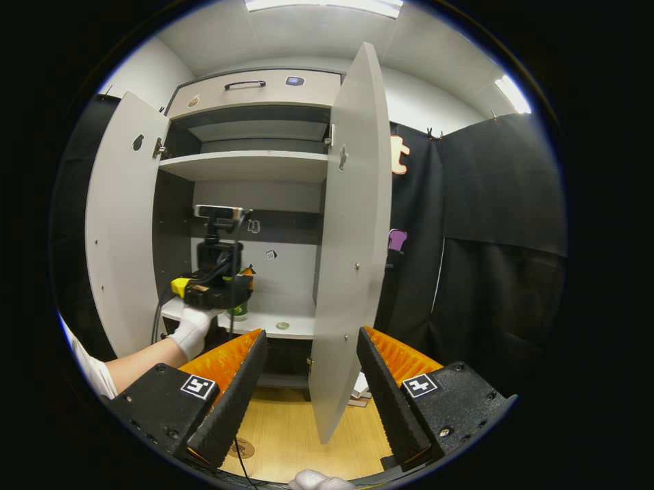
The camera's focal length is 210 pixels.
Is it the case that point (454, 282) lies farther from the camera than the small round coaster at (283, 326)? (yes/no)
Yes
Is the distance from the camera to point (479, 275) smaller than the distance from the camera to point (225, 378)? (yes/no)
No
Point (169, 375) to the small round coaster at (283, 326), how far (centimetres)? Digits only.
43.6
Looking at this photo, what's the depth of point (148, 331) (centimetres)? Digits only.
31.3
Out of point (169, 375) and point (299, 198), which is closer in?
point (169, 375)
